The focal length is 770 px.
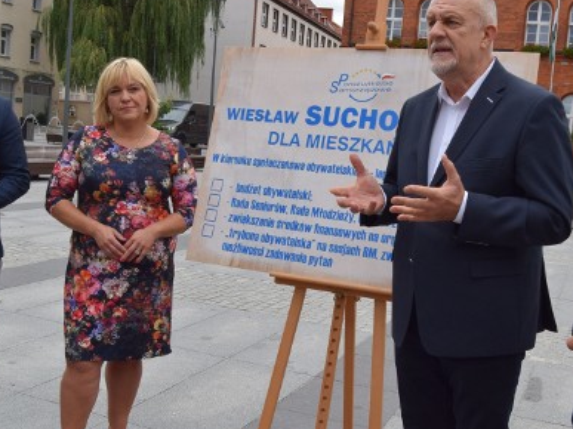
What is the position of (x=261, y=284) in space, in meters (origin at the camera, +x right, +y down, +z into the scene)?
(-0.26, 0.73, 8.00)

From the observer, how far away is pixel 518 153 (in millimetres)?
2326

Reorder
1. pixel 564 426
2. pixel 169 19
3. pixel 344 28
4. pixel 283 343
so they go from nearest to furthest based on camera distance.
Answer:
pixel 283 343
pixel 564 426
pixel 169 19
pixel 344 28

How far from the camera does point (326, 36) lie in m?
69.9

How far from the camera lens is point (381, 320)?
313cm

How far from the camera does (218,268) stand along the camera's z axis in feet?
28.6

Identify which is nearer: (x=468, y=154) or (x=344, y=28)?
(x=468, y=154)

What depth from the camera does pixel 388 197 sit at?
2762 millimetres

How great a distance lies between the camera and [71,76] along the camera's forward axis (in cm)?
2930

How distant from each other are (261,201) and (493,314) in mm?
1300

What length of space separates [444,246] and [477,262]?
0.37ft

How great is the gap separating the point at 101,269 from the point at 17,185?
0.58 m

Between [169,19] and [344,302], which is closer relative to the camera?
[344,302]

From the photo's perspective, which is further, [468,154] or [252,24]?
[252,24]

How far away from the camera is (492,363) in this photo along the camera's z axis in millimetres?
2444

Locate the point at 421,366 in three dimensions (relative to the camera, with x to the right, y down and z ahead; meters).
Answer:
(0.46, 0.52, 2.62)

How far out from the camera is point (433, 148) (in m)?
2.61

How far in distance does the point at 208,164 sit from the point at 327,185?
617mm

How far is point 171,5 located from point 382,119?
27.7 meters

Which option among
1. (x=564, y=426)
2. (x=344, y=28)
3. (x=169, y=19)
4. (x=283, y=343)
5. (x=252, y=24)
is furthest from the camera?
(x=252, y=24)

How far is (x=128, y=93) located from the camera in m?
3.36

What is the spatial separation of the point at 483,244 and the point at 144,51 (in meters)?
29.2

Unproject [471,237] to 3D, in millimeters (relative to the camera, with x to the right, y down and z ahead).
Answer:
(540, 67, 2239)
